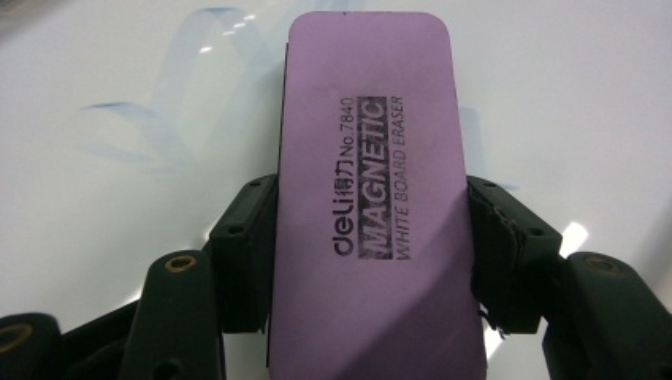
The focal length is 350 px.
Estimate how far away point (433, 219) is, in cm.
8.3
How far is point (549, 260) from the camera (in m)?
0.065
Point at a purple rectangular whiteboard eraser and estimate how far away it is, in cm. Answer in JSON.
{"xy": [374, 319], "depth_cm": 7.7}
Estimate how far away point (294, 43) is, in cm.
9.7
